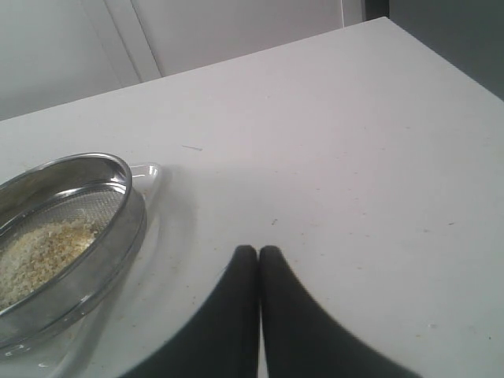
Do we move right or left to line up with the white tray near [150, 172]?
Answer:
Left
Sideways adjustment for the grains near [39, 252] (cm)?
Answer:
18.8 cm to the left
The sieve near [119, 228], left of the hand or right of it?
Answer:
Left
